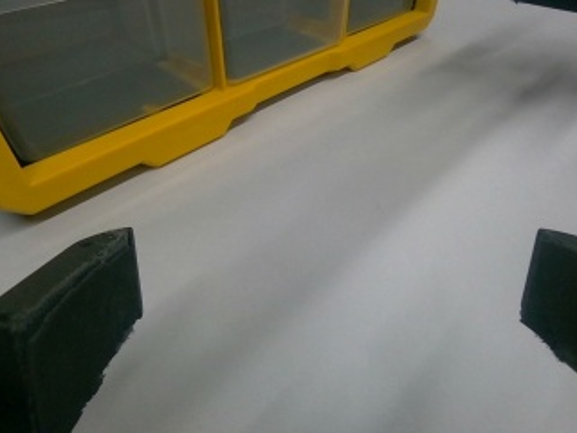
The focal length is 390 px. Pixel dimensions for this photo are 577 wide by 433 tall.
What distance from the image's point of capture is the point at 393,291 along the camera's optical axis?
17.2 centimetres

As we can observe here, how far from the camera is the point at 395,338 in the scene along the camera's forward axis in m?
0.156

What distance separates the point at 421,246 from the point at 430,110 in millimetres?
138

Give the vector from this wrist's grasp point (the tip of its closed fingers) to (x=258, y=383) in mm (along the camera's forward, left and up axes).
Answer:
(29, 23, -53)

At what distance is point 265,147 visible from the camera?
24.8 cm

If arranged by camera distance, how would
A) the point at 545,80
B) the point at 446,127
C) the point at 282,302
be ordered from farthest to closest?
the point at 545,80
the point at 446,127
the point at 282,302

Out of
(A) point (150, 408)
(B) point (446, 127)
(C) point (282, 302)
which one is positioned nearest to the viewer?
(A) point (150, 408)

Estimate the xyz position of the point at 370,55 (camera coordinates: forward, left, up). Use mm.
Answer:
(331, -70, 137)

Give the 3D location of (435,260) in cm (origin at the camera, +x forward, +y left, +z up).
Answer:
(18.5, -7.0, -2.1)

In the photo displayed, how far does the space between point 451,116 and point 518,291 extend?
152mm

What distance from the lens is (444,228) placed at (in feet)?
0.655

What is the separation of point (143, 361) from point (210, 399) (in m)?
0.030

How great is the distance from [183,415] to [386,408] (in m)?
0.071

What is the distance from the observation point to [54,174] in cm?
18.4

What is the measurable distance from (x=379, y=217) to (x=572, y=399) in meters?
0.108

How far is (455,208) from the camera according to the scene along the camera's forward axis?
0.211 meters

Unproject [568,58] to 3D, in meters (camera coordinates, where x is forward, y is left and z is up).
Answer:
(0.357, -0.261, 0.147)

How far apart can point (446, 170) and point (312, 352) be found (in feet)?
0.473

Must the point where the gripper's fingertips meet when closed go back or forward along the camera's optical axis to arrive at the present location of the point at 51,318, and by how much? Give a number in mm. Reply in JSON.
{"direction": "back", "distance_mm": 52}

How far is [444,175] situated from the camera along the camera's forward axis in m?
0.231

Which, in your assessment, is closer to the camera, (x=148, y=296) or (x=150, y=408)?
(x=150, y=408)

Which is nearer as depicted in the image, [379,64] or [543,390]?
[543,390]

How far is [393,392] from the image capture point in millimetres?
140

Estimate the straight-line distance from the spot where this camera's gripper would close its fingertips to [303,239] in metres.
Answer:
0.080

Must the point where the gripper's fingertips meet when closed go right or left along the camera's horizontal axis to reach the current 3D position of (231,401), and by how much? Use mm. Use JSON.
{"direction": "left", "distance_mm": 32}

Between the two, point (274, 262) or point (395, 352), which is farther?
point (274, 262)

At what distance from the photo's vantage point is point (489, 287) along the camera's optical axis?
0.174 meters
